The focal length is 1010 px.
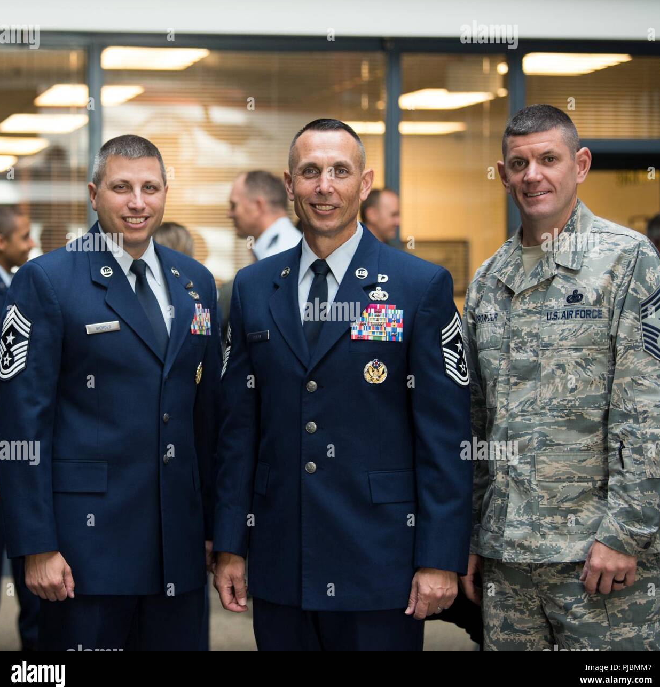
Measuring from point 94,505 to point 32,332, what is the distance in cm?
51

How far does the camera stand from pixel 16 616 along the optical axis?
217 inches

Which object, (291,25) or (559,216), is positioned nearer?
(559,216)

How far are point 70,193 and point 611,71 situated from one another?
11.2 feet

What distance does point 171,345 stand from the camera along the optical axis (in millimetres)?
2972

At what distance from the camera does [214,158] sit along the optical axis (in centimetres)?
618

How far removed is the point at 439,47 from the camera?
20.0ft

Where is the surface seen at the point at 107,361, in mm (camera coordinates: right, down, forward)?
(-629, 51, 2869)

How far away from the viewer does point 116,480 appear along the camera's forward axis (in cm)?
288

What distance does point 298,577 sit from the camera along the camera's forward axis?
2709 mm

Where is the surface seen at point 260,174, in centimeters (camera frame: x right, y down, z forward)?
(-35, -85, 510)

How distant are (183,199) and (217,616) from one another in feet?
8.09

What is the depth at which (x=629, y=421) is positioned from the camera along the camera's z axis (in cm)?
262

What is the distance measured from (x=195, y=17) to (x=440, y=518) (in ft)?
13.5

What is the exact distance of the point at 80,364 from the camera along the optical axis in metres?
2.86

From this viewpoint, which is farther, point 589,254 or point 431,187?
point 431,187

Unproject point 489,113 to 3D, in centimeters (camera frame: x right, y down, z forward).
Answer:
(99, -142, 624)

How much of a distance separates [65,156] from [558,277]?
4.12 m

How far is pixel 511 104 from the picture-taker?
20.3ft

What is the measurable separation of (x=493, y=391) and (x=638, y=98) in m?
4.09
